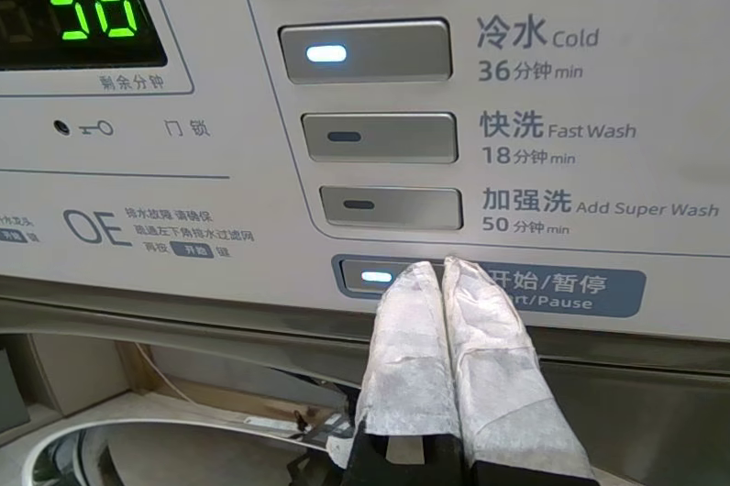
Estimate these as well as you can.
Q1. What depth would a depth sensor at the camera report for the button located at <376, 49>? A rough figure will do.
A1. 101 millimetres

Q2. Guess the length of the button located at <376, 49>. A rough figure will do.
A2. 29 millimetres

